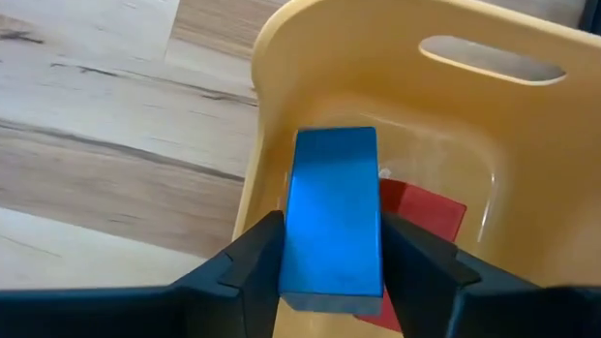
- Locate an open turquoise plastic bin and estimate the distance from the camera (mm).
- I don't see an open turquoise plastic bin.
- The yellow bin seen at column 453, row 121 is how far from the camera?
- 152 mm or so.
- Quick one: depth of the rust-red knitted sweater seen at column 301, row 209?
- This photo doesn't show any rust-red knitted sweater.
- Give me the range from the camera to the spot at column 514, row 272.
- That's 145 mm.
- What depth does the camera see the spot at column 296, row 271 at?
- 87 mm or so.
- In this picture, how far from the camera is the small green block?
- I can't tell, because I don't see any small green block.
